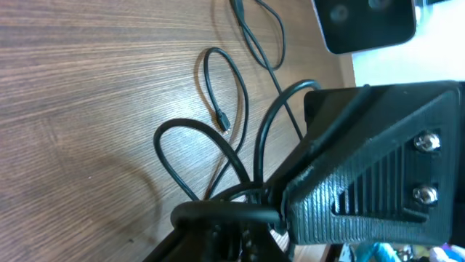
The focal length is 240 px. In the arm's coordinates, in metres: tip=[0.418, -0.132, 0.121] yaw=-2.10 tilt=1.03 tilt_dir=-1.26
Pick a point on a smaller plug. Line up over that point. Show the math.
Smaller plug: pixel (221, 118)
Spot straight below the gripper: (230, 215)
Error right in the image ≈ 0.133 m, after correcting for the viewing angle (in raw pixels, the point is left of the landing spot)
Error up in the image ≈ 0.096 m
Image right, in the arm's axes = (cos(yaw), sin(yaw)) = (cos(-2.10), sin(-2.10)) = (-0.505, -0.863)
Image up, in the arm's axes = (-sin(yaw), cos(yaw)) = (0.863, -0.505)
Move = error right * image right + error up * image up = 0.133 * (-0.505, -0.863) + 0.096 * (0.863, -0.505) = (0.016, -0.163) m
New position = tip + move = (0.418, -0.132) + (0.016, -0.163) = (0.434, -0.295) m
Length of the move = sqrt(0.016^2 + (-0.163)^2) = 0.164 m
Lined up before moving (within 0.02 m)? 0.164 >= 0.02, so no
